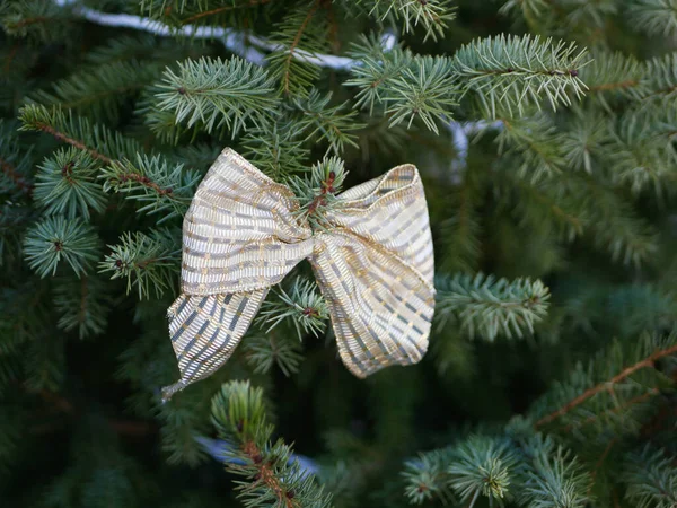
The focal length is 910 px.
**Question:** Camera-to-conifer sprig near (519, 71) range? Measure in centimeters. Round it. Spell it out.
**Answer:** forty-two centimetres

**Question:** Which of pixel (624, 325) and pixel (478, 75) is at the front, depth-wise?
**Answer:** pixel (478, 75)

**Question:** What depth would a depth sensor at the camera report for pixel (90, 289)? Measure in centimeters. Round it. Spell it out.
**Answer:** forty-eight centimetres

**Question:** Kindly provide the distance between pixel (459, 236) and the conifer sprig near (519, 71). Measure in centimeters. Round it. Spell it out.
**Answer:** sixteen centimetres

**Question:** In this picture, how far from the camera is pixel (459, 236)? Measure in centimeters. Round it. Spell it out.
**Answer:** fifty-seven centimetres

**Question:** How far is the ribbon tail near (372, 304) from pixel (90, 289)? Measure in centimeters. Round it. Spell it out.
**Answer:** fifteen centimetres

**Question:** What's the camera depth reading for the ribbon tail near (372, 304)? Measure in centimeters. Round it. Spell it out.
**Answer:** forty-six centimetres

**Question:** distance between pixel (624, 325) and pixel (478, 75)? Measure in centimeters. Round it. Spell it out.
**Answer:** twenty-three centimetres

